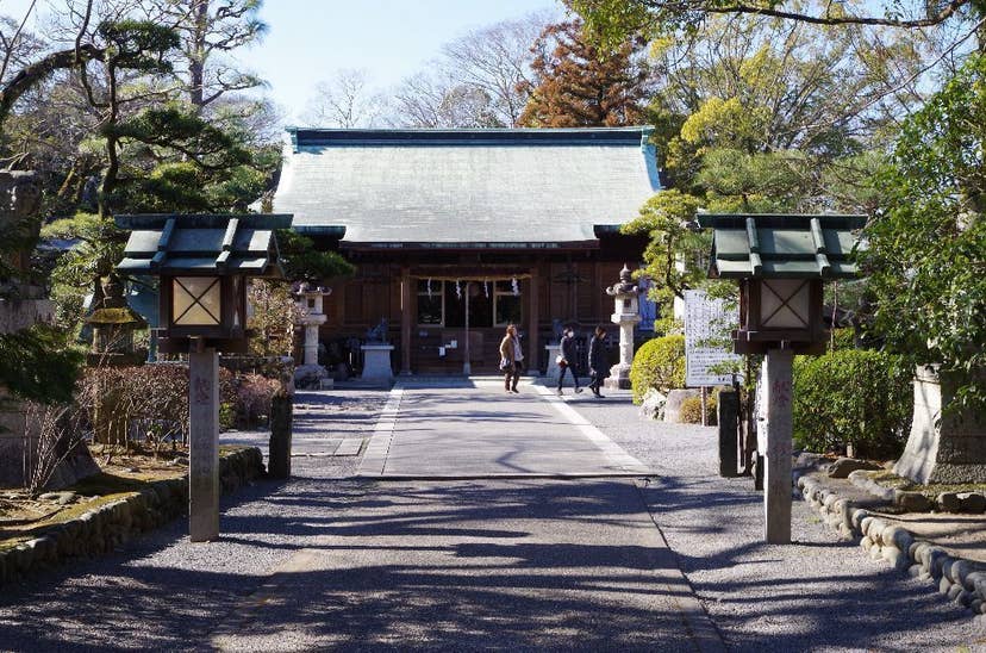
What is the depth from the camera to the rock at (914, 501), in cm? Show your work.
Opposite edges: (894, 500), (935, 503)
Real size across the line of sight ≈ 31.2 cm
Size in pixels = √((935 - 894)² + (503 - 500)²) = 41 px
Focal length ≈ 1130 px
Distance = focal length · real size / size in pixels = 1130 · 31.2 / 41 = 859.9 cm
